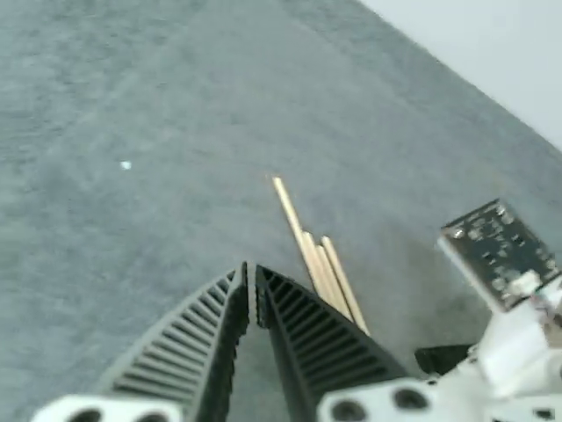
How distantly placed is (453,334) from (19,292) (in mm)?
300

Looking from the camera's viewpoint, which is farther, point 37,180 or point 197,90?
point 197,90

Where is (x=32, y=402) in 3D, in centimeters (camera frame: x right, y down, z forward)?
(-13.0, 10.0, 20.7)

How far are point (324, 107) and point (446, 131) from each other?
135 mm

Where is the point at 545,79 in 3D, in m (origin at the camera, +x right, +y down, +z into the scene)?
(0.274, -0.136, 0.408)

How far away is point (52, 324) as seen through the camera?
0.223 meters

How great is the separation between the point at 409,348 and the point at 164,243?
0.193 meters

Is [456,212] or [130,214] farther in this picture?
[456,212]

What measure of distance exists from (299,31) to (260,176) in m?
0.162

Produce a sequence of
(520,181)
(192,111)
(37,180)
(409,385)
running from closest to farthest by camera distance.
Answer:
(409,385) → (37,180) → (192,111) → (520,181)

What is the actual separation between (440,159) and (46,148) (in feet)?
1.073

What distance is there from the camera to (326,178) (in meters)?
0.324

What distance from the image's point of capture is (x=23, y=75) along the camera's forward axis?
0.881 feet

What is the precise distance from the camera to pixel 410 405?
2.93 inches

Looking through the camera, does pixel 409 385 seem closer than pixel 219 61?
Yes

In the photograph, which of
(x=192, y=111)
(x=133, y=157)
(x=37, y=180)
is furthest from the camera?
(x=192, y=111)

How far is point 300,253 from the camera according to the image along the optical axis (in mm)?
292

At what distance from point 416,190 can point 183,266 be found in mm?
215

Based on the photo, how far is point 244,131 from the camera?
1.026 ft

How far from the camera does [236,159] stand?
0.301 m

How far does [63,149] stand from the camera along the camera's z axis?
0.260m

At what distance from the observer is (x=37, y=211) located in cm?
24.1

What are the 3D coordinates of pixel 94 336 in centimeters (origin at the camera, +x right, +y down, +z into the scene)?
(-10.6, 7.1, 22.8)
